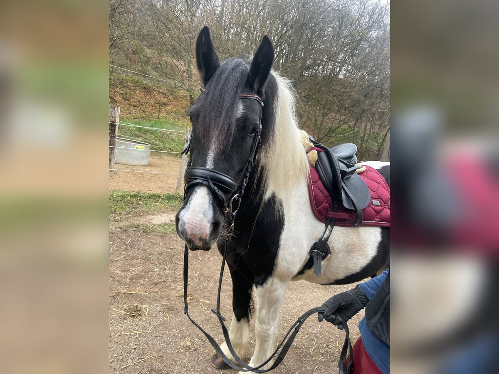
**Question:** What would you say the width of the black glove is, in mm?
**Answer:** roughly 93 mm

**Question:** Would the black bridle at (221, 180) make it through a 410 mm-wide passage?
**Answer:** yes

